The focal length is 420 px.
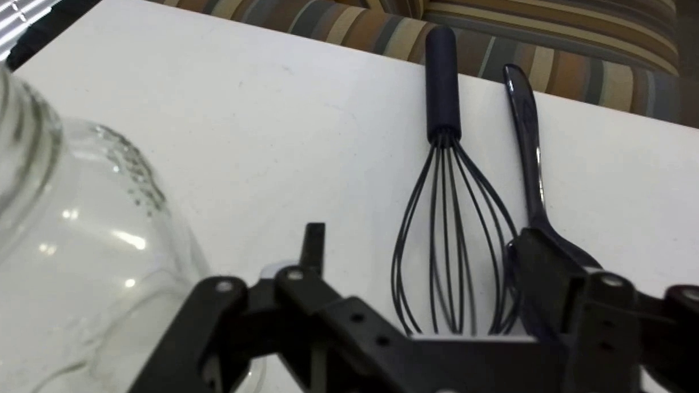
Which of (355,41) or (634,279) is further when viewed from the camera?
(355,41)

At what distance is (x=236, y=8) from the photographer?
47.7cm

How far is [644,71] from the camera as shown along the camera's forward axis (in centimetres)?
40.3

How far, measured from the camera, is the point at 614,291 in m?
0.114

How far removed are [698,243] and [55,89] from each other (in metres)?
0.467

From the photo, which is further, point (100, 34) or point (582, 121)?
point (100, 34)

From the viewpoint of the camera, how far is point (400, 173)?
11.02 inches

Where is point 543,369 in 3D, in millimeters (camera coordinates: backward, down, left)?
(-87, 36, -40)

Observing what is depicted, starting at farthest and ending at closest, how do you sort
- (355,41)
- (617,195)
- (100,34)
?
(355,41), (100,34), (617,195)

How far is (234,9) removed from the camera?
1.560 feet

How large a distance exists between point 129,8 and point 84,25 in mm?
44

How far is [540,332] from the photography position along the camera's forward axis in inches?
7.16

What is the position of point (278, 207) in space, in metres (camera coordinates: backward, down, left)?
(-0.269, 0.007, 0.045)

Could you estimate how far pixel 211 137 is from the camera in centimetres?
30.6

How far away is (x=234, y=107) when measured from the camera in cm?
32.3

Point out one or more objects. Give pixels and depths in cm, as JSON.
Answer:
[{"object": "whisk", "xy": [442, 85], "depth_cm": 30.4}]

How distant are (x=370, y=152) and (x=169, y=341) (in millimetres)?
217

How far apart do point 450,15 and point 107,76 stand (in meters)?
0.631
